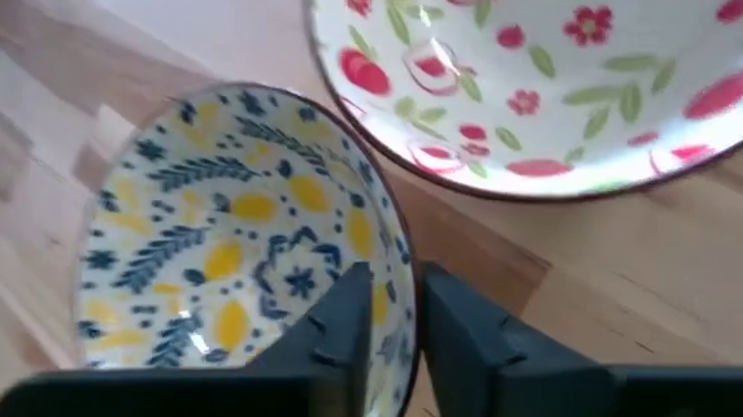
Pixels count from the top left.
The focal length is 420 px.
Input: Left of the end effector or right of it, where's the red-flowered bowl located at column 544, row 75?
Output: Right.
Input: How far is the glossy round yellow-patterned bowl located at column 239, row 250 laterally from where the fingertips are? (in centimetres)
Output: Left 5.7cm.
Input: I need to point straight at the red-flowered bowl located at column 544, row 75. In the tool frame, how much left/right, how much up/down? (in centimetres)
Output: Right 5.0cm, up 4.7cm.
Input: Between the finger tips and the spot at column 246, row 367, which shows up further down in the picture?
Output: The spot at column 246, row 367.
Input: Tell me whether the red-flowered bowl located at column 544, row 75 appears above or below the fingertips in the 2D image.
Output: Above.
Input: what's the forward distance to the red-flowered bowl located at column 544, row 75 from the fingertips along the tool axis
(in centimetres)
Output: 4.7cm.
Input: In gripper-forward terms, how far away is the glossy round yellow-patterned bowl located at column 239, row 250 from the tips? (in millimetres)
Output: 53mm.
